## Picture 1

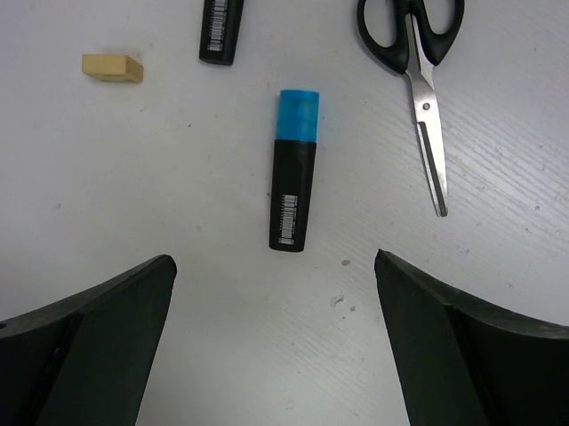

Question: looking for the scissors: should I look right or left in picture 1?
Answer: Right.

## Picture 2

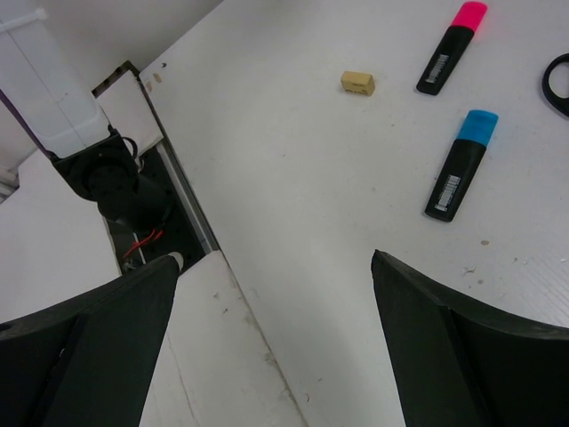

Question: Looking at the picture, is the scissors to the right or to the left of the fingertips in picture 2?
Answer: Right.

